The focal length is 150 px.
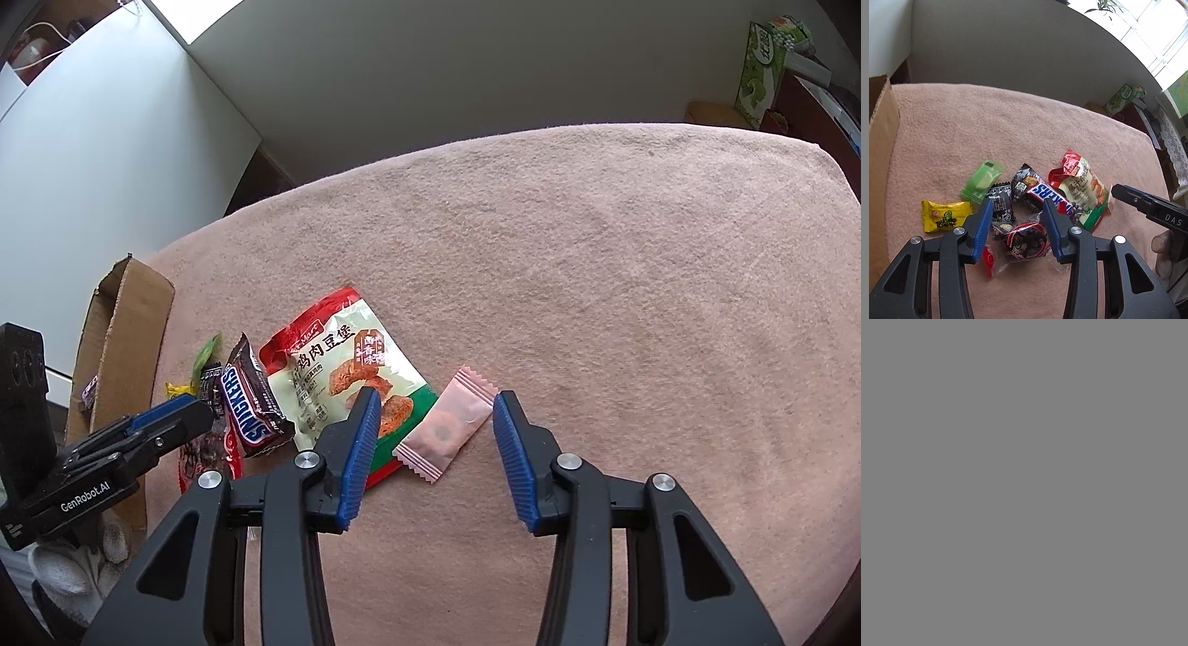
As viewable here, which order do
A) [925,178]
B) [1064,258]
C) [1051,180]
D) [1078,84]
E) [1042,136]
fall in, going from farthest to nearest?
1. [1078,84]
2. [1042,136]
3. [1051,180]
4. [925,178]
5. [1064,258]

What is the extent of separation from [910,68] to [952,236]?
2.381 feet

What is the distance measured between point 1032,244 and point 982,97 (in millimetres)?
183

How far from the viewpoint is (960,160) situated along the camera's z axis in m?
0.139

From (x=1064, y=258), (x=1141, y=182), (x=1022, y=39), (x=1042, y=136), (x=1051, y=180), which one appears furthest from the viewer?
(x=1022, y=39)

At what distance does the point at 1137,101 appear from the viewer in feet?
2.191

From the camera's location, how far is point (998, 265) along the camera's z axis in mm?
109

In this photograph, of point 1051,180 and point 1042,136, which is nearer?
point 1051,180

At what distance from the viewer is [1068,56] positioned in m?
0.541

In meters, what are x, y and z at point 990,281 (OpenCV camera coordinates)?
(-0.031, 0.108, 0.098)

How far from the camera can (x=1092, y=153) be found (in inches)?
8.82

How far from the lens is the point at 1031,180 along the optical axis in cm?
14.9

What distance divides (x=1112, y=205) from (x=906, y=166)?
259 mm

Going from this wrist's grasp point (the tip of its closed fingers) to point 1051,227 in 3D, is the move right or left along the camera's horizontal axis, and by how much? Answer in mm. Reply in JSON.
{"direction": "right", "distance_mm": 23}

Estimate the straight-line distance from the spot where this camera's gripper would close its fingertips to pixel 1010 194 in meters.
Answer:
0.014

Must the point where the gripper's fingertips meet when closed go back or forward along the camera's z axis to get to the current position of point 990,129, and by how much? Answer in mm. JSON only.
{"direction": "forward", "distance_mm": 41}

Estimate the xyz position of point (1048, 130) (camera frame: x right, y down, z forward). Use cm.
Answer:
(2.7, -4.0, 20.6)

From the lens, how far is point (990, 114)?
7.10 inches

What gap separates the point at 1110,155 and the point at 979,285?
270mm

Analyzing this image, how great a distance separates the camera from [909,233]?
89 mm

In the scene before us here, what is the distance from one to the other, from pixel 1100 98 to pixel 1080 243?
3.092 ft

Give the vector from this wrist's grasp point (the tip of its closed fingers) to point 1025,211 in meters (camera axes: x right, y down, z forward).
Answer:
(0.006, 0.013, 0.014)

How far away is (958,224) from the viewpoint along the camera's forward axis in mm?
110

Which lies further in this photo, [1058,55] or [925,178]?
[1058,55]

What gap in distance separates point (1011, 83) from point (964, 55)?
0.846 feet

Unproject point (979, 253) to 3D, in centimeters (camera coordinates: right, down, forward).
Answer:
(-2.5, 4.9, 6.4)
